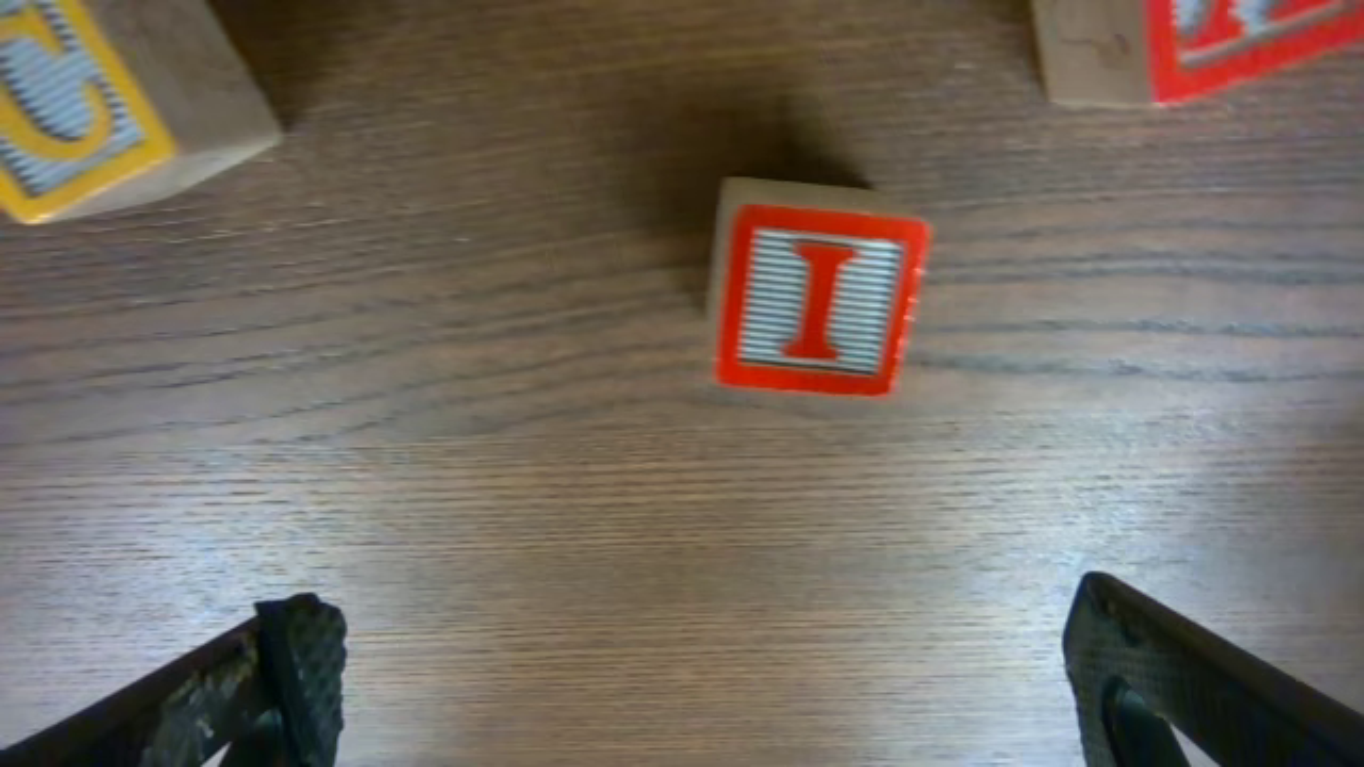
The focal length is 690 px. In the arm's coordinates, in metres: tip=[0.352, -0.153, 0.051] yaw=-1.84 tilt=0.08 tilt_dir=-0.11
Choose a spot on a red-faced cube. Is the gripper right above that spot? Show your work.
Red-faced cube: pixel (821, 248)
Spot straight below the gripper: (684, 437)
Error right in the image ≈ 0.020 m
Error up in the image ≈ 0.047 m
Image right, in the arm's axes = (cos(yaw), sin(yaw)) = (cos(-1.84), sin(-1.84)) = (-0.266, -0.964)
Image up, in the arm's axes = (-sin(yaw), cos(yaw)) = (0.964, -0.266)
Move = error right × image right + error up × image up = 0.020 × (-0.266, -0.964) + 0.047 × (0.964, -0.266) = (0.040, -0.032) m
Target = tip + move = (0.352, -0.153) + (0.040, -0.032) = (0.392, -0.185) m
Length of the move = √(0.040² + (-0.032)²) = 0.051 m
Lined up (within 0.02 m)? 0.051 ≥ 0.02, so no
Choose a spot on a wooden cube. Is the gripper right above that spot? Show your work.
Wooden cube: pixel (135, 109)
Spot straight below the gripper: (684, 437)
Error right in the image ≈ -0.078 m
Error up in the image ≈ 0.066 m
Image right, in the arm's axes = (cos(yaw), sin(yaw)) = (cos(-1.84), sin(-1.84)) = (-0.266, -0.964)
Image up, in the arm's axes = (-sin(yaw), cos(yaw)) = (0.964, -0.266)
Move = error right × image right + error up × image up = -0.078 × (-0.266, -0.964) + 0.066 × (0.964, -0.266) = (0.084, 0.058) m
Target = tip + move = (0.352, -0.153) + (0.084, 0.058) = (0.436, -0.095) m
Length of the move = √(0.084² + 0.058²) = 0.102 m
Lined up (within 0.02 m)? 0.102 ≥ 0.02, so no
